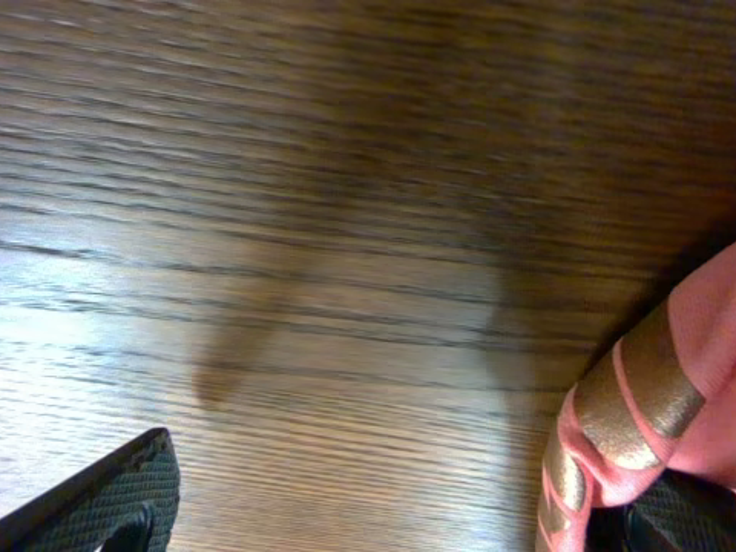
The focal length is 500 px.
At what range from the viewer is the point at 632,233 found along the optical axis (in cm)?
7.9

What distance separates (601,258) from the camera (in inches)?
3.20

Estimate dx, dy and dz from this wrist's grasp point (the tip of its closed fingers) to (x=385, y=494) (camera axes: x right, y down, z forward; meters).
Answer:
(0.001, 0.016, 0.018)

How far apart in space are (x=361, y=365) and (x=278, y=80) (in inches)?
2.05

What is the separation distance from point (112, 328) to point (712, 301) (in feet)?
0.333

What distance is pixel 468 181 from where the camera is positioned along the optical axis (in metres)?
0.077

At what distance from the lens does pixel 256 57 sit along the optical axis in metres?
0.070

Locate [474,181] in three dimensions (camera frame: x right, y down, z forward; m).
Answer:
(0.017, -0.015, 0.077)

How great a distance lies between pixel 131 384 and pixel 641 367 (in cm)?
9.4

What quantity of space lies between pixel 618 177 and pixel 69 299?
0.314 feet

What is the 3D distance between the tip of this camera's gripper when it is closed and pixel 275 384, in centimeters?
2.5

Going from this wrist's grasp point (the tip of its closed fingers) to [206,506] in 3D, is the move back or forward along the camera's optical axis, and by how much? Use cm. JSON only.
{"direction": "forward", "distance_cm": 2.3}

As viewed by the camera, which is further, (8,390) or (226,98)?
(8,390)

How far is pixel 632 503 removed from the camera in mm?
79

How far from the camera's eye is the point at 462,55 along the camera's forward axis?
0.068 metres

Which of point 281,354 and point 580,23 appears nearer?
point 580,23

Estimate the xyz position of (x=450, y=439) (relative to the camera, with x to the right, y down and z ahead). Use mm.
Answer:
(17, 34, 103)

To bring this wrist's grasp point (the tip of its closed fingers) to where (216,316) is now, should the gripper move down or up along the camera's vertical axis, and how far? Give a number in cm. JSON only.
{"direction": "up", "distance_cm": 2.7}

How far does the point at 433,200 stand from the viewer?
0.078m

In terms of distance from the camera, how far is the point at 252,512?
11.9 cm

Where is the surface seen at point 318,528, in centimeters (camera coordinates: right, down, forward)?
(-1.2, 6.1, 12.0)

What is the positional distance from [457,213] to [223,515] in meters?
0.093

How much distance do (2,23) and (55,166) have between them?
2.0 centimetres

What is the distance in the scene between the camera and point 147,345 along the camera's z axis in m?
0.096
